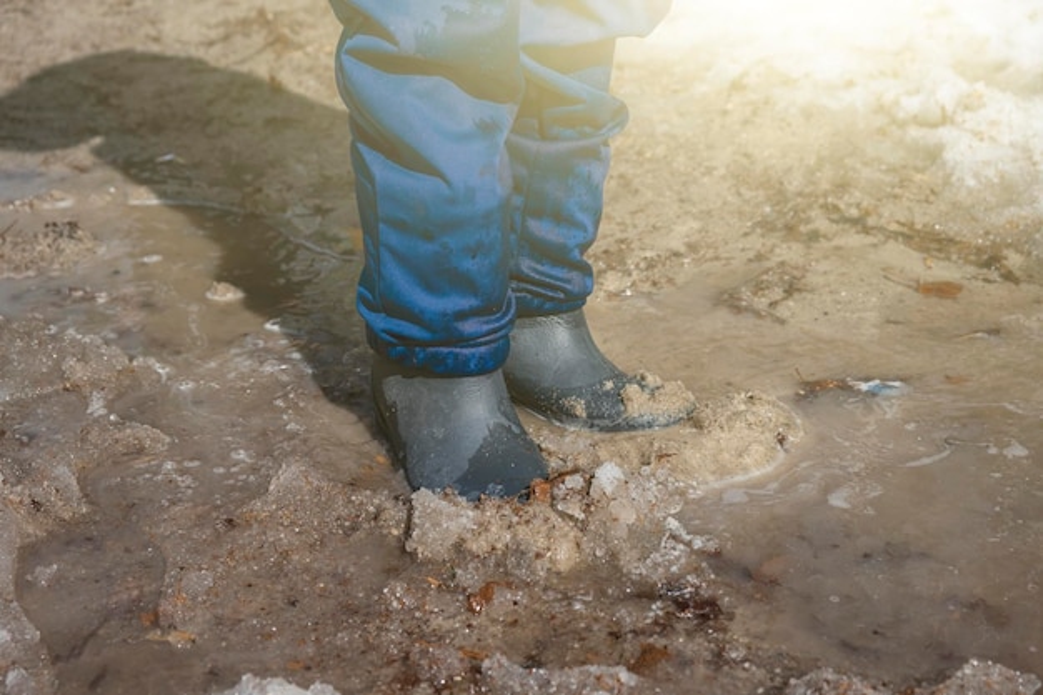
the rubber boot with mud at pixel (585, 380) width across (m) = 0.09
